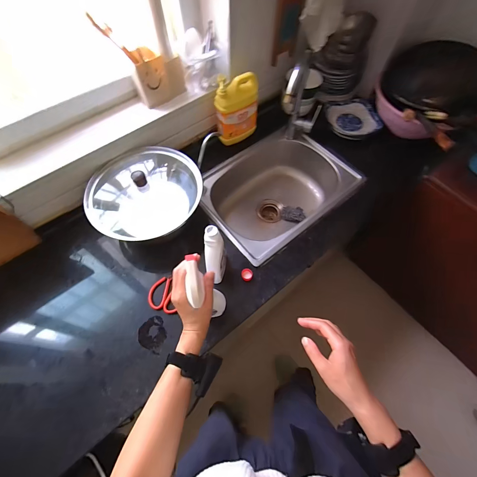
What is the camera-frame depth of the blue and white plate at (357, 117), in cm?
100.1
